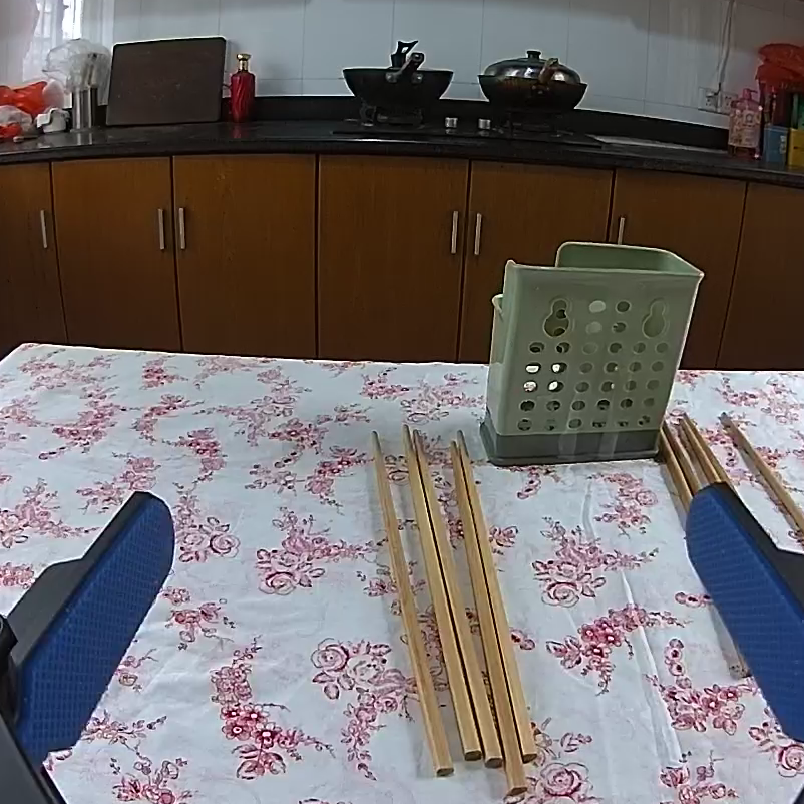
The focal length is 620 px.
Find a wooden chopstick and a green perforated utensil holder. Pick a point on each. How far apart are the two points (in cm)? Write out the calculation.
Wooden chopstick: pixel (480, 526), depth ≈ 33.3 cm
Green perforated utensil holder: pixel (585, 346), depth ≈ 38.1 cm
Offset across the image ≈ 12.1 cm
Depth offset = 38.1 − 33.3 = 4.8 cm
Straight-line distance = √(offset across the image² + depth offset²) = √(12.1² + 4.8²) = 13.0 cm
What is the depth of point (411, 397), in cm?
48.3
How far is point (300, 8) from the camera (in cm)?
179.9
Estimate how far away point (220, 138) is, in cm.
145.4
